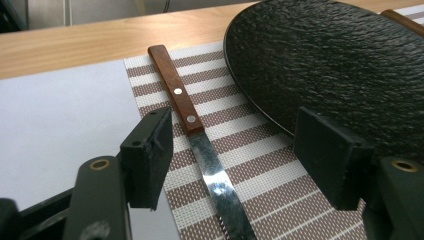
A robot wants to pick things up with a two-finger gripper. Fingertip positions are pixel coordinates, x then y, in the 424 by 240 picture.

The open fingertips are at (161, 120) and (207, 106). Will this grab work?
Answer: Yes

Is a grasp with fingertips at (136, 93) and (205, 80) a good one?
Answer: Yes

